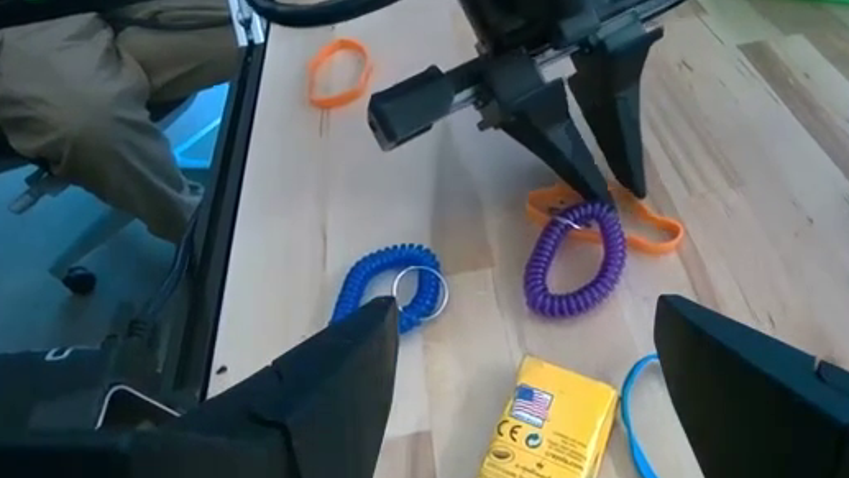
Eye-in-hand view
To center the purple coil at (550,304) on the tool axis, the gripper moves 0.7in to the right and 2.3in down.
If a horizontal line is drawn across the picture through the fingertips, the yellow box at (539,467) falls below it.
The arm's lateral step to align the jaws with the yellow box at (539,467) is 0.3in to the right.
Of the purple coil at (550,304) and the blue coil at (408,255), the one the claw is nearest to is the purple coil.
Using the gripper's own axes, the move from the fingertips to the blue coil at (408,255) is 1.9in to the left, 1.9in down and 5.3in forward.
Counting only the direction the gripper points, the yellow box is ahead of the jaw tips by 1.8in.
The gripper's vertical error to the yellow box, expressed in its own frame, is 3.4in down.
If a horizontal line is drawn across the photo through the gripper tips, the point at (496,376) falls below it.
